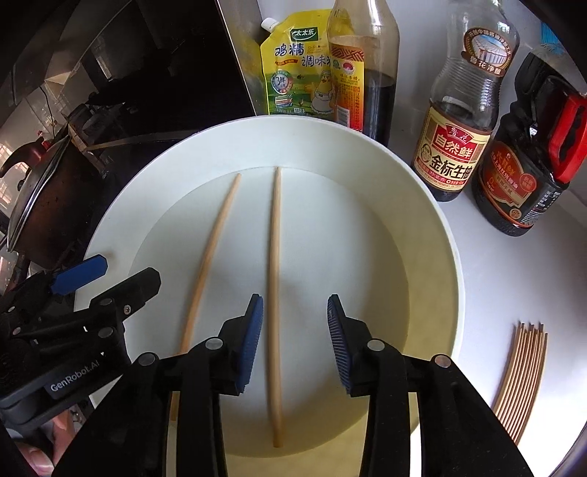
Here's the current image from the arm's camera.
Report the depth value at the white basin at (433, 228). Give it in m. about 0.114 m
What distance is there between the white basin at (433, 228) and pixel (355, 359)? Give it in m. about 0.090 m
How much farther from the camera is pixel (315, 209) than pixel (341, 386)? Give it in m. about 0.063 m
